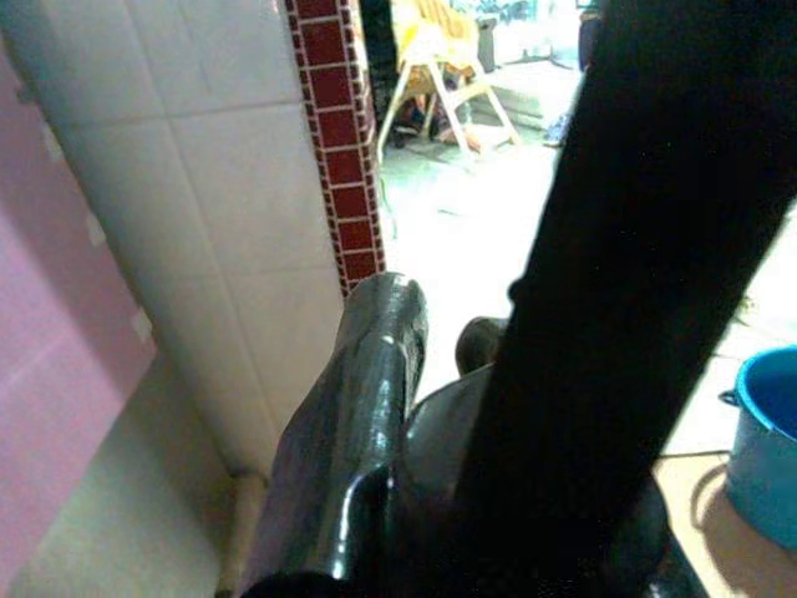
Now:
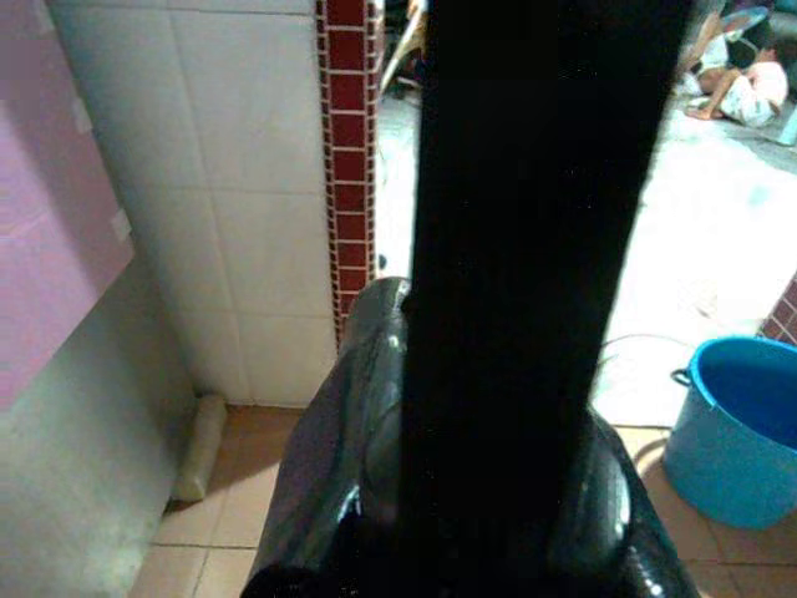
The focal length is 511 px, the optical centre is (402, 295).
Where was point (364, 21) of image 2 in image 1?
[351, 100]
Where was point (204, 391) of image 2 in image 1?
[239, 471]
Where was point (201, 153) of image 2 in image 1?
[211, 243]
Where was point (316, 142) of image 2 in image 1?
[321, 217]
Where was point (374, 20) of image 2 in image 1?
[360, 96]
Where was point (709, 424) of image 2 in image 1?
[768, 444]
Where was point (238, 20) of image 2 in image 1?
[232, 116]
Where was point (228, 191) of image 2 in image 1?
[241, 275]
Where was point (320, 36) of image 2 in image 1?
[311, 119]
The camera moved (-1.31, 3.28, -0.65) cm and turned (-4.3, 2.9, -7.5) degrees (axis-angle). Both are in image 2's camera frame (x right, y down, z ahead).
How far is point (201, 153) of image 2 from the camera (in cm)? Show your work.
Same point in image 1: (211, 243)
Lens distortion: small
With the camera's turn undone = (211, 243) rotated by (4.3, -2.9, 7.5) degrees = (190, 175)
Disparity in y = 175 - 153 = 22 px
Pixels from centre = 175 - 295 = -120 px
Depth = (focal length * move down - pixels from centre * move ahead) / disparity = (511 * 3.28 - (-120) * (-0.65)) / 22 = (1676.08 - 78) / 22 = 1598.08 / 22 = 72.6 cm
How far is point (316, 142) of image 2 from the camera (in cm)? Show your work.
Same point in image 1: (321, 217)
Lens distortion: small
With the camera's turn undone = (321, 217) rotated by (4.3, -2.9, 7.5) degrees = (307, 165)
Disparity in y = 165 - 142 = 23 px
Pixels from centre = 165 - 295 = -130 px
Depth = (focal length * move down - pixels from centre * move ahead) / disparity = (511 * 3.28 - (-130) * (-0.65)) / 23 = (1676.08 - 84.5) / 23 = 1591.58 / 23 = 69.2 cm
